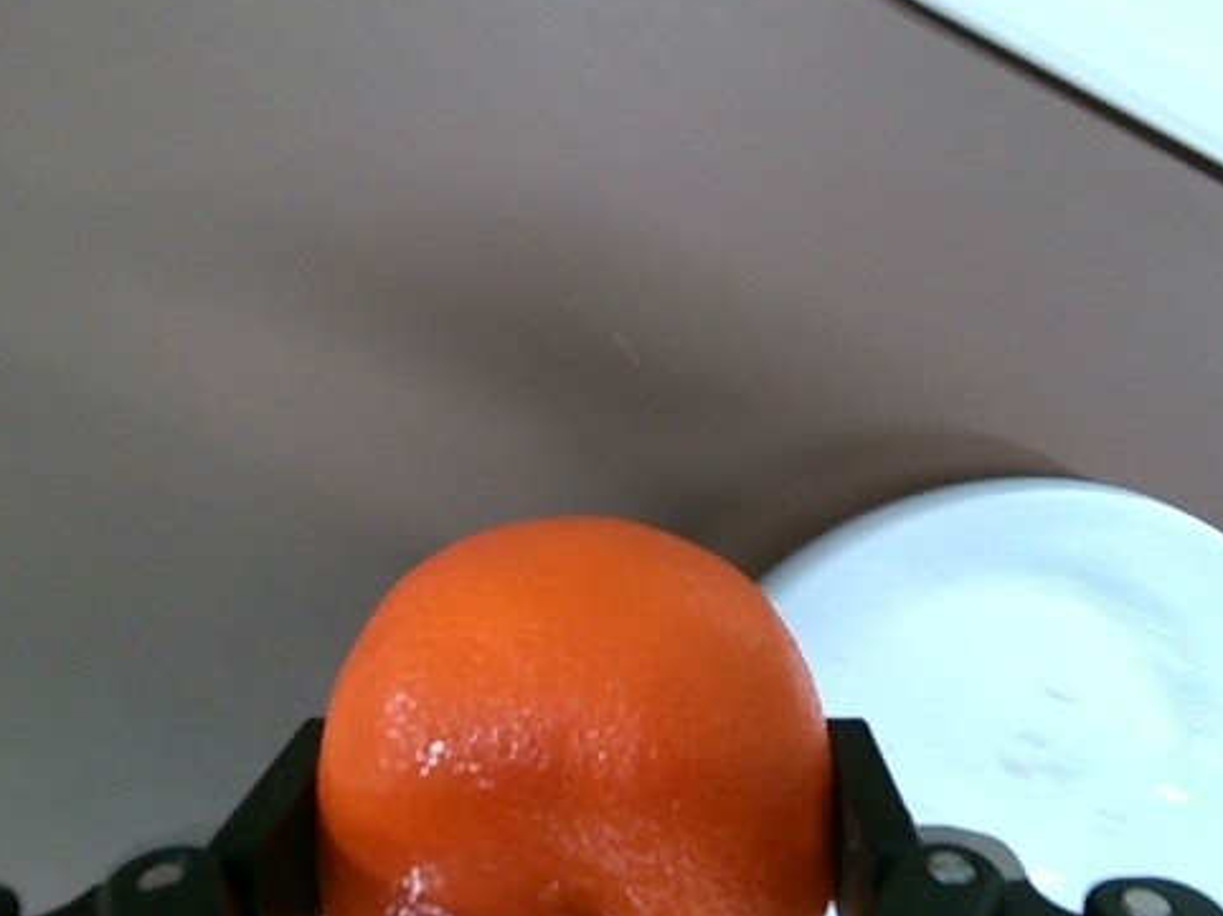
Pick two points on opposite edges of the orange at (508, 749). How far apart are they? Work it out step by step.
Physical size ~ 6.9 cm
Opposite edges: (323, 749), (828, 749)
Apparent size = 828 - 323 = 505 px
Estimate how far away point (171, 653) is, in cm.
33.2
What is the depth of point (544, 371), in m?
0.311
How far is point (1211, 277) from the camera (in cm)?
31.3
